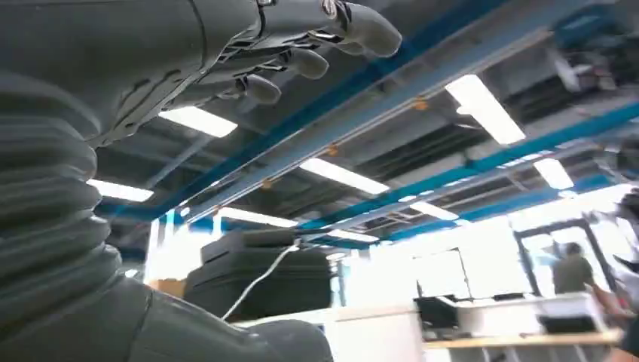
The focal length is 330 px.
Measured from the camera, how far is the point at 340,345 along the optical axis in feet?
1.285

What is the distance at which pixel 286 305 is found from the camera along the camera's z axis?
52.2cm
